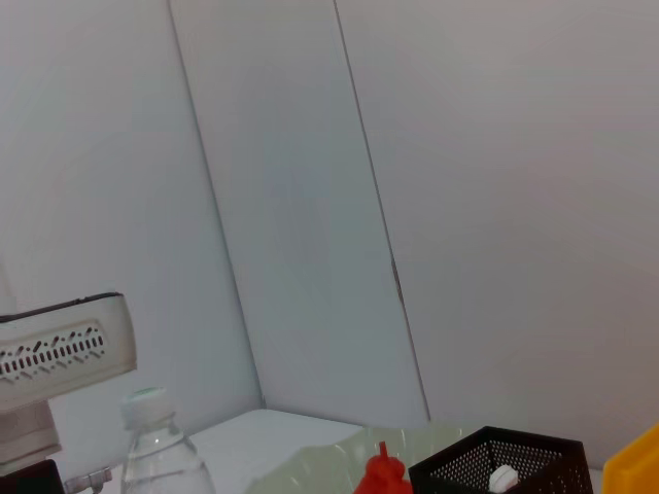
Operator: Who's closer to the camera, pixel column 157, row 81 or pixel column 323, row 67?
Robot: Pixel column 323, row 67
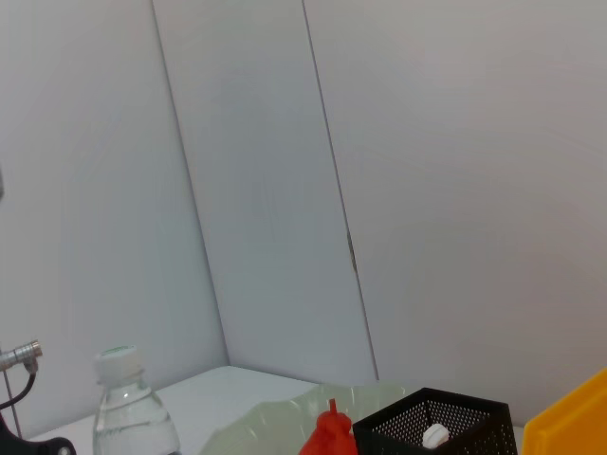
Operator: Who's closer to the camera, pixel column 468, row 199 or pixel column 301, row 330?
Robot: Pixel column 468, row 199
